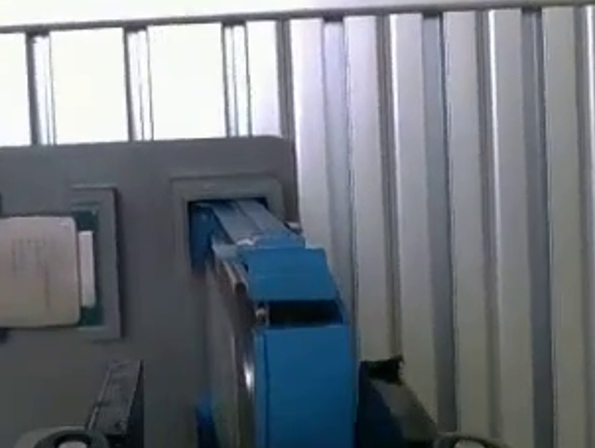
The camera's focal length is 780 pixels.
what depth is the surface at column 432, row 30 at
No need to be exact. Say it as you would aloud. thirty-three centimetres
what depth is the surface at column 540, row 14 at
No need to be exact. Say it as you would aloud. thirty-three centimetres
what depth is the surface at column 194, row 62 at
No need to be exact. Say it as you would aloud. thirty-one centimetres
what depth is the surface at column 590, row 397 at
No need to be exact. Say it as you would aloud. thirty-five centimetres
